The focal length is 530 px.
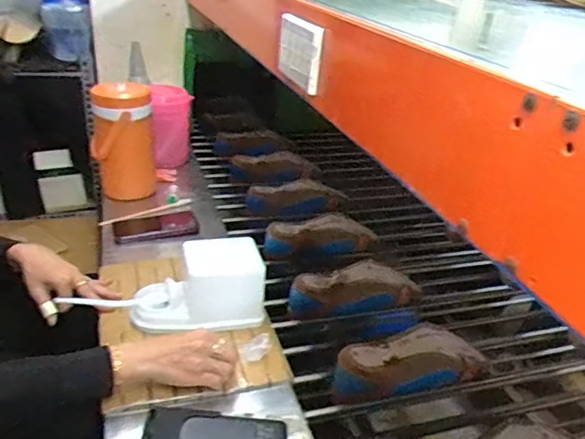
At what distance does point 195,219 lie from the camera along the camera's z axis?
1.128 m

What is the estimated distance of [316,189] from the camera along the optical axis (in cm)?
130.1

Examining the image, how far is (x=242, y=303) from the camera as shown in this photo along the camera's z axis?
2.558 ft

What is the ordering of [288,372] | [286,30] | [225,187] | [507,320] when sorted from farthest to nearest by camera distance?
[225,187] > [507,320] > [288,372] > [286,30]

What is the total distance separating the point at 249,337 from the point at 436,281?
0.410 metres

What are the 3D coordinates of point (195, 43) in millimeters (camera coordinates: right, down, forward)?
(-257, -467, 1413)

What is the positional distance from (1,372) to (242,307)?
0.316 m

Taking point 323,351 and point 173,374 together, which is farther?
point 323,351

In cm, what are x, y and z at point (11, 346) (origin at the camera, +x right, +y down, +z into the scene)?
(-40.9, 18.4, 77.3)

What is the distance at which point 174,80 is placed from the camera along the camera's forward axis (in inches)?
60.82

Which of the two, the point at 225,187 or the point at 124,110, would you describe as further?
the point at 225,187

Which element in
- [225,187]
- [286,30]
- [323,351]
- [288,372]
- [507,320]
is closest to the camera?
[286,30]

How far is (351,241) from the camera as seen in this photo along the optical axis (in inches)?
44.39

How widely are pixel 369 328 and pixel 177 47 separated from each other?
1.019m

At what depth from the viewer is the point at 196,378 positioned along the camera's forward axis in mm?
657

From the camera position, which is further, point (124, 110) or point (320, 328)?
point (124, 110)

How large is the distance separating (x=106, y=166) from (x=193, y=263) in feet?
1.419

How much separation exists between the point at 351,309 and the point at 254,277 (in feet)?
0.747

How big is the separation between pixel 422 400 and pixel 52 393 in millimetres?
495

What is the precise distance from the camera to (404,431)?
0.756 meters

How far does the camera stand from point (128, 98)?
101.6 centimetres

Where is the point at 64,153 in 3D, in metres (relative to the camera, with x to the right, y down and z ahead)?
(-0.584, -0.169, 1.361)

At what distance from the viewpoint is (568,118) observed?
26.6 cm
